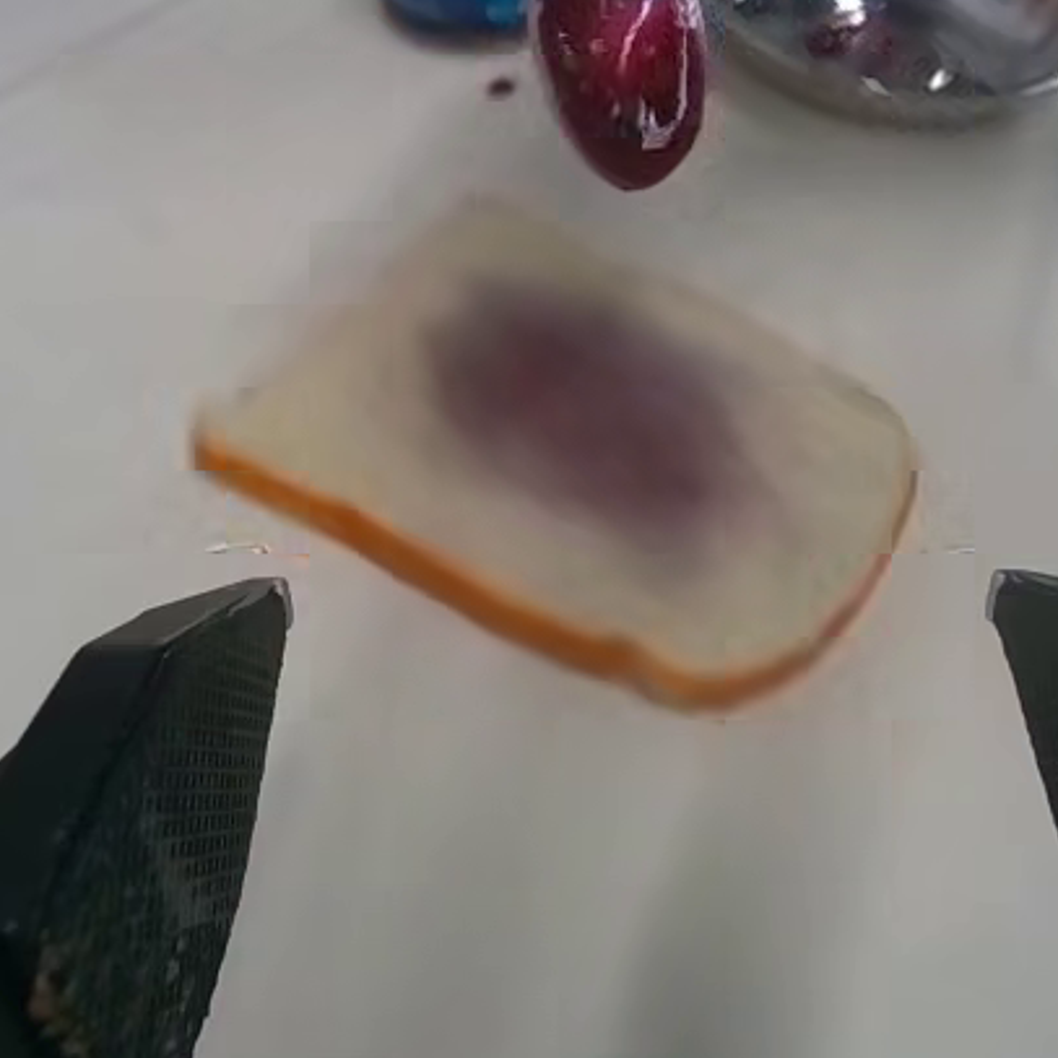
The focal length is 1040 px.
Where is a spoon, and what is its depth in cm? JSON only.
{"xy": [619, 19], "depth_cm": 15.5}
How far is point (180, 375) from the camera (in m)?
0.23
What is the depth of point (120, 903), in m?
0.07
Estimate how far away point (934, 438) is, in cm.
24.7
